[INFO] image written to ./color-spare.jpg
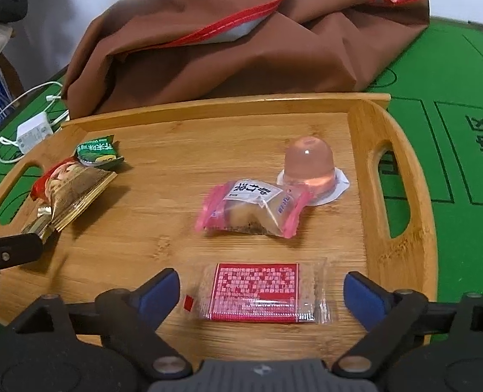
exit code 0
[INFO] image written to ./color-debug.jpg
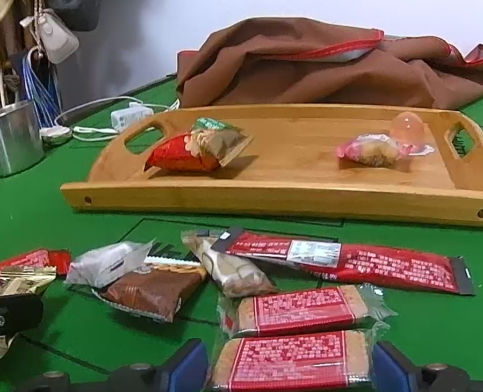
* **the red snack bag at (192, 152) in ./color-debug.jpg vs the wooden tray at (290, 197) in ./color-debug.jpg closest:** The wooden tray.
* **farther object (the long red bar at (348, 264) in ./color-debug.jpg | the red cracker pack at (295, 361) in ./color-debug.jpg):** The long red bar.
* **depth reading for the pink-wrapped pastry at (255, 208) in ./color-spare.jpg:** 0.19 meters.
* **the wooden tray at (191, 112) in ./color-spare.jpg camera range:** 0.31 meters.
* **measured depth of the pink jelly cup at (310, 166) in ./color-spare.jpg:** 0.20 meters.
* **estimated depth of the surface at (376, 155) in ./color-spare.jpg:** 0.22 meters.
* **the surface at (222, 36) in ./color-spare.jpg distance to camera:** 0.27 meters.
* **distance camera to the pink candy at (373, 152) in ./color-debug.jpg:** 0.33 meters.
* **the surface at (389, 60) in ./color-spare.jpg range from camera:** 0.36 meters.
